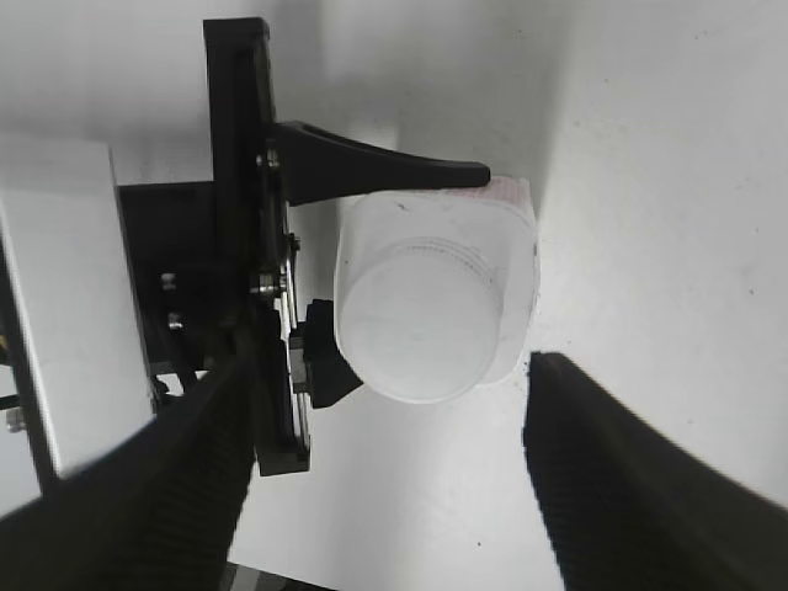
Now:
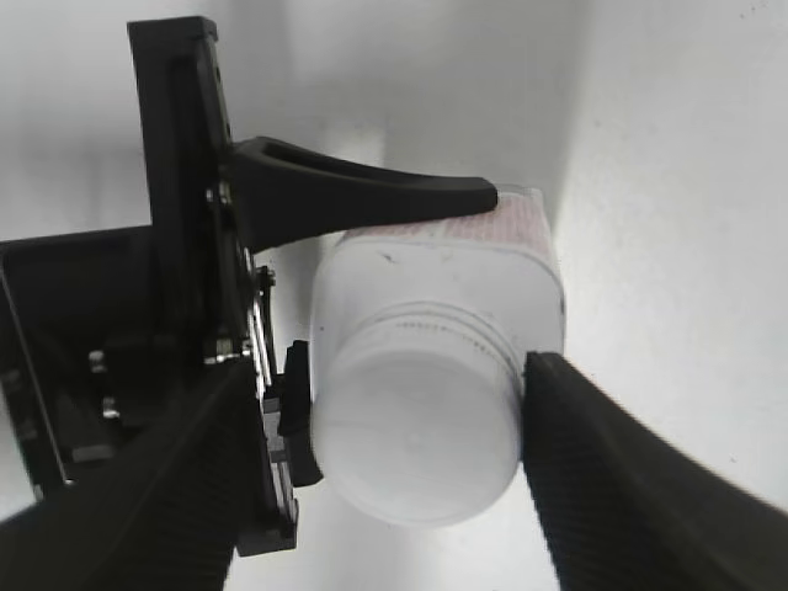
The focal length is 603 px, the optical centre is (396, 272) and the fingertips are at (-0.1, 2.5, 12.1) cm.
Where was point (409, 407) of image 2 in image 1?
[415, 304]
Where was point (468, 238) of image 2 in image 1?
[464, 195]
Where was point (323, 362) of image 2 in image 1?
[347, 285]
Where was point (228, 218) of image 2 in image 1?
[273, 181]
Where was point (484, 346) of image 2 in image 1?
[472, 266]
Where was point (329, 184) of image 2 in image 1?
[357, 152]
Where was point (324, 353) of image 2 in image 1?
[348, 279]
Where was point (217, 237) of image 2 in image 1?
[264, 194]
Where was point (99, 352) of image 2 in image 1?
[169, 274]
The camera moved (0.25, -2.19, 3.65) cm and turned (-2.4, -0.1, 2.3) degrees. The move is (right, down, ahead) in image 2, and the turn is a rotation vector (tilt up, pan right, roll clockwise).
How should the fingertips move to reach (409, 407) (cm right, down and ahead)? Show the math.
In image 1: (415, 304)
Lens distortion: small
Corrected for the turn = (415, 304) rotated by (2.4, 0.1, -2.3) degrees = (417, 278)
Parallax in y = 278 - 407 = -129 px
Pixels from centre = 278 - 272 = 6 px
Depth = (focal length * move down - pixels from centre * move ahead) / parallax = (603 * (-2.19) - 6 * 3.65) / (-129) = (-1320.57 - 21.9) / (-129) = -1342.47 / (-129) = 10.4 cm
Right of the camera = (x - centre x) * depth / focal length = (409 - 396) * 10.4 / 603 = 0.2 cm
Down from the camera = (y - centre y) * depth / focal length = (407 - 272) * 10.4 / 603 = 2.3 cm
From the fingertips = (right, down, depth) - fingertips = (0.2, 2.3, 10.4) - (-0.1, 2.5, 12.1) = (0.3, -0.2, -1.7) cm
Would the fingertips close on that exact spot? yes
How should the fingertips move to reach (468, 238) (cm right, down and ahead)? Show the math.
In image 1: (464, 195)
Lens distortion: small
Corrected for the turn = (464, 195) rotated by (2.4, 0.1, -2.3) degrees = (462, 166)
Parallax in y = 166 - 238 = -72 px
Pixels from centre = 166 - 272 = -106 px
Depth = (focal length * move down - pixels from centre * move ahead) / parallax = (603 * (-2.19) - (-106) * 3.65) / (-72) = (-1320.57 - (-386.9)) / (-72) = -933.67 / (-72) = 13.0 cm
Right of the camera = (x - centre x) * depth / focal length = (468 - 396) * 13.0 / 603 = 1.6 cm
Down from the camera = (y - centre y) * depth / focal length = (238 - 272) * 13.0 / 603 = -0.7 cm
From the fingertips = (right, down, depth) - fingertips = (1.6, -0.7, 13.0) - (-0.1, 2.5, 12.1) = (1.7, -3.2, 0.9) cm
Would the fingertips close on that exact spot? no
